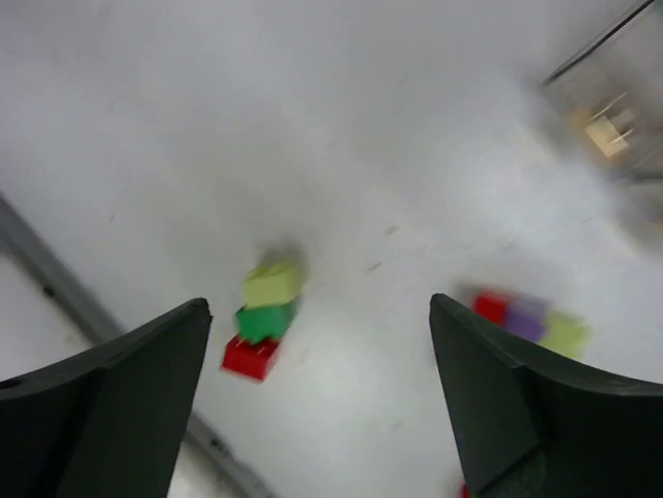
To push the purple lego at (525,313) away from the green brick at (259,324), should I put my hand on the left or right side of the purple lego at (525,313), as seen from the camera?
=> Left.
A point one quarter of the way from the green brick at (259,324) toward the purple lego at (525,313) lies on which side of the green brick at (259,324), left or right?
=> Right.
